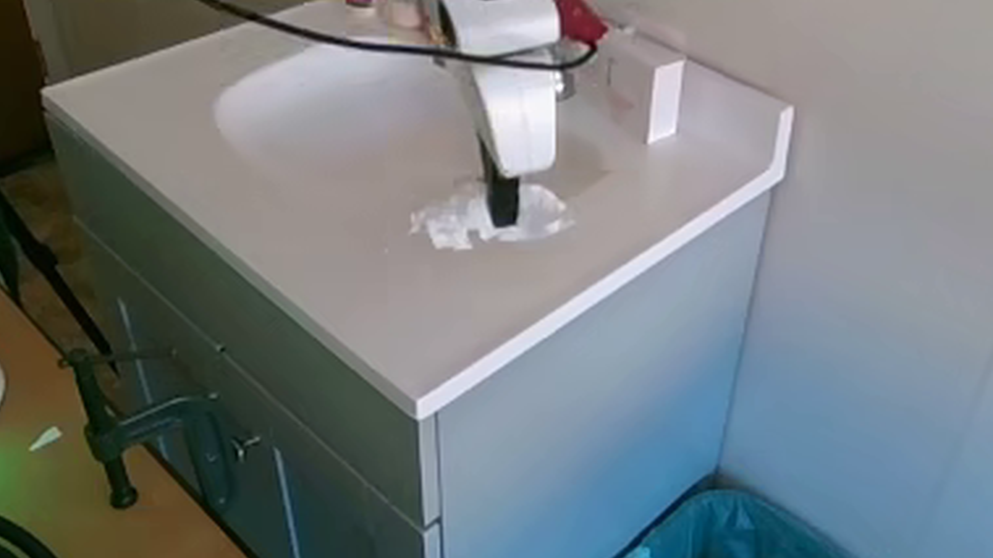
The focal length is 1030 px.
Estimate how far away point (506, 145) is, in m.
0.635
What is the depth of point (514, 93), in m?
0.622
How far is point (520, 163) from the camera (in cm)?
64.3
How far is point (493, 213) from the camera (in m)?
0.765
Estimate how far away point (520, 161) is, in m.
0.642
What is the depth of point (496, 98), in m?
0.621
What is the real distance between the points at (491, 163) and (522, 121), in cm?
10.8
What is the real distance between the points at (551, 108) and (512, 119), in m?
0.025
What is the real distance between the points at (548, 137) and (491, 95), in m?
0.047
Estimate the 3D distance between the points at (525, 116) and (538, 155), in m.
0.028
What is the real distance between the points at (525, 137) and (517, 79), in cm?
3.7
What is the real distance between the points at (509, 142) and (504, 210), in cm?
13.9
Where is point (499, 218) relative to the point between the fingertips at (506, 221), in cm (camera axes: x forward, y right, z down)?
-1.3, -0.5, -0.2
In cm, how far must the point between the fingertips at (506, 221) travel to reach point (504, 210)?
1.9
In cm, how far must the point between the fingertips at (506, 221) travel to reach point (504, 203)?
2.6
